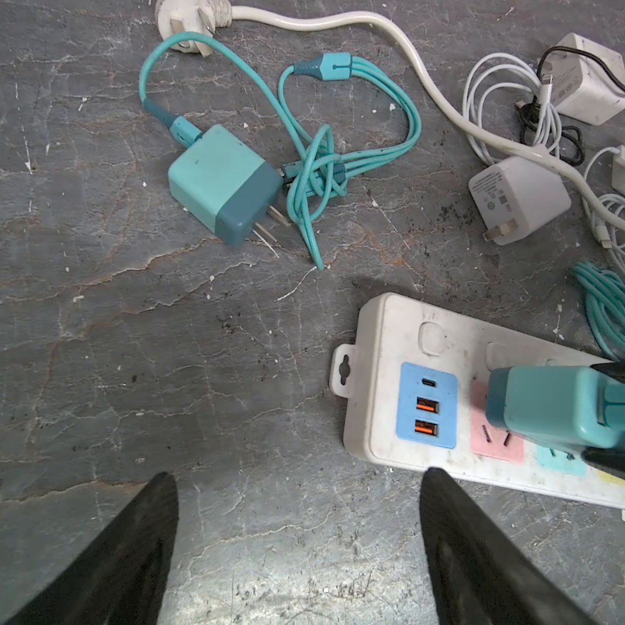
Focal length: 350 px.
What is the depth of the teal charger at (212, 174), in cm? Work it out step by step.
Actual span ~ 4.7 cm
Edge pixels: (185, 151), (261, 215)
Span in the image = sqrt((261 - 185)**2 + (215 - 151)**2) = 99 px
Distance = focal length * actual span / span in the image = 350 * 4.7 / 99 = 16.6 cm
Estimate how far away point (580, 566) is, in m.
0.209
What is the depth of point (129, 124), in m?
0.195
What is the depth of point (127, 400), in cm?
16.3
